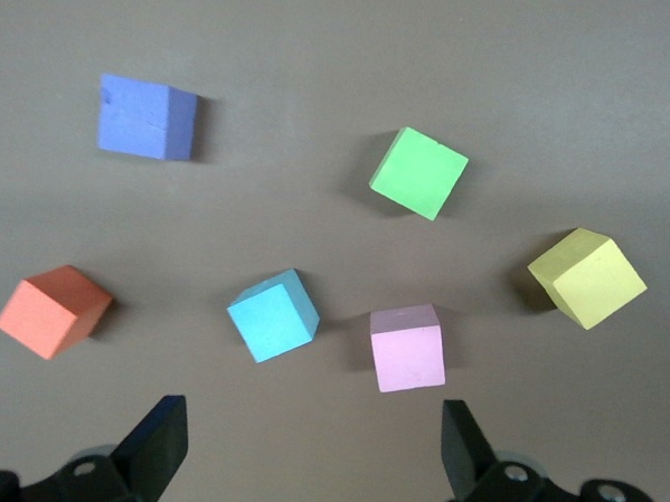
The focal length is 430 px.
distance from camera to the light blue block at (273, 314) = 0.397 metres
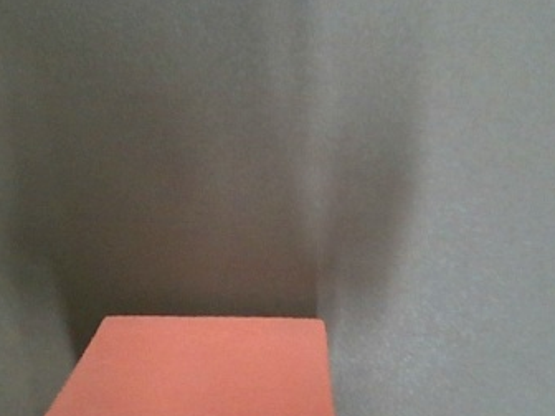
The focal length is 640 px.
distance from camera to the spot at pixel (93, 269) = 0.177 metres
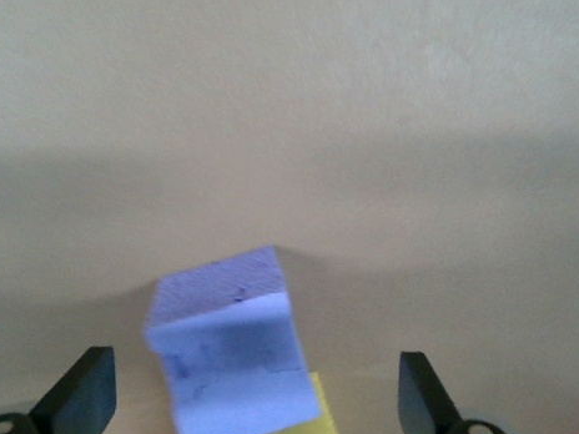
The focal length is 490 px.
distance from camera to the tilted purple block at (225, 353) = 0.177 metres
